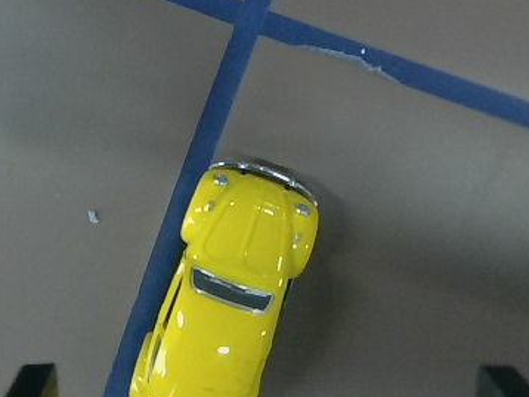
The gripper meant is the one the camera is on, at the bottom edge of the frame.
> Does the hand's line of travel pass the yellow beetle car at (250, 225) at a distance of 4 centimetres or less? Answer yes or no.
yes
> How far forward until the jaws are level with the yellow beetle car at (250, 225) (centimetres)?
7.3 centimetres
